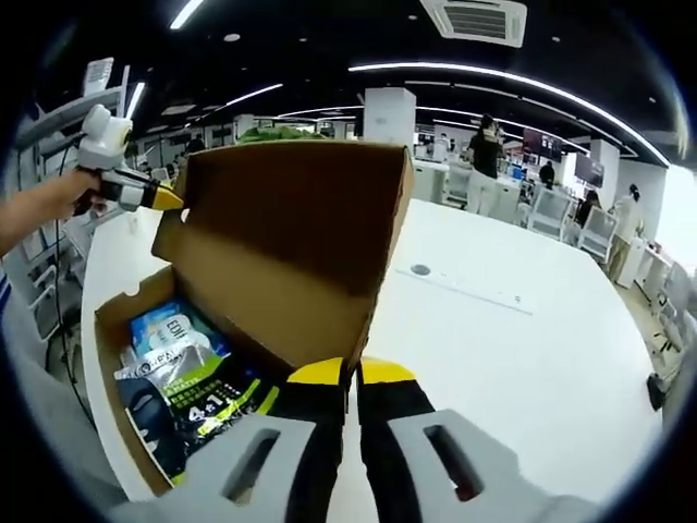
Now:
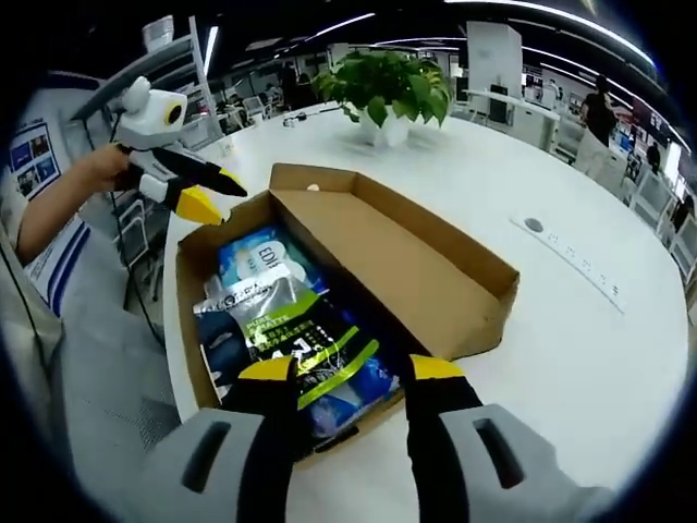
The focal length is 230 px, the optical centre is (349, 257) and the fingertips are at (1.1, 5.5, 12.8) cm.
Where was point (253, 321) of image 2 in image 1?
[168, 384]
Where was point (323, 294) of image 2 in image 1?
[227, 357]
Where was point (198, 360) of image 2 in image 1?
[125, 421]
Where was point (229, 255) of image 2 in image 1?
[140, 328]
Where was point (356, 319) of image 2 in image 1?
[257, 373]
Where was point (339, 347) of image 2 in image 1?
[246, 398]
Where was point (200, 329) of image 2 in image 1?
[123, 393]
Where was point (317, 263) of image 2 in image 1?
[218, 330]
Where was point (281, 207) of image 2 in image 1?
[183, 280]
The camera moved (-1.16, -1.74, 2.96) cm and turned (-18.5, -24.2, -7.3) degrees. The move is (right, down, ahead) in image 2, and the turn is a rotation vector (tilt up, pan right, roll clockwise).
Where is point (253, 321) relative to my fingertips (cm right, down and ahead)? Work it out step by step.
Same point in image 1: (168, 384)
Lens distortion: too large to triangulate
Estimated depth ~ 18.4 cm
Right of the camera ~ -8.5 cm
Down from the camera ~ 5.7 cm
Offset = (right, down, depth) - fingertips = (-8.5, 5.7, 18.4) - (1.1, 5.5, 12.8) = (-9.6, 0.2, 5.6) cm
Would the fingertips close on that exact spot? no
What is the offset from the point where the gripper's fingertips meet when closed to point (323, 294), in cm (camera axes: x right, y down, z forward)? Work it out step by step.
Same point in image 1: (227, 357)
Lens distortion: too large to triangulate
Estimated depth ~ 21.3 cm
Right of the camera = (x - centre x) * depth / focal length = (323 - 349) * 21.3 / 230 = -2.4 cm
Down from the camera = (y - centre y) * depth / focal length = (294 - 257) * 21.3 / 230 = 3.4 cm
Offset = (right, down, depth) - fingertips = (-2.4, 3.4, 21.3) - (1.1, 5.5, 12.8) = (-3.5, -2.1, 8.5) cm
Would the fingertips close on that exact spot? no
